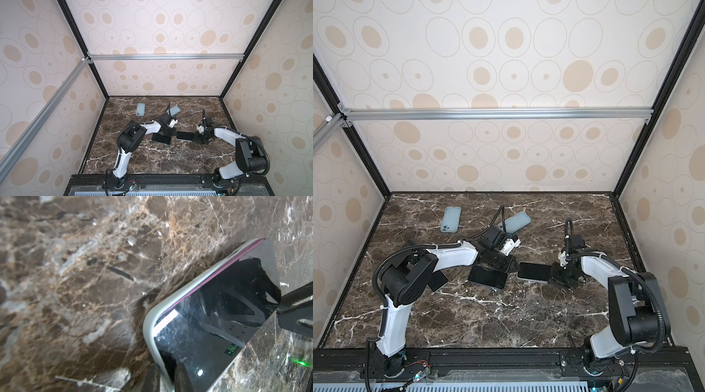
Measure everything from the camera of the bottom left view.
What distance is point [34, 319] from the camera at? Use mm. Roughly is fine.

72 millimetres.

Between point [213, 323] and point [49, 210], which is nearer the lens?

Point [49, 210].

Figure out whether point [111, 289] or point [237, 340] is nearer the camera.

Point [111, 289].

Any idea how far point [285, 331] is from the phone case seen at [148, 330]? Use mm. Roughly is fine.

224 millimetres.

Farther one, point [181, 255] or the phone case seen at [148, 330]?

Point [181, 255].

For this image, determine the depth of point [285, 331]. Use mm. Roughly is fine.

207 millimetres.

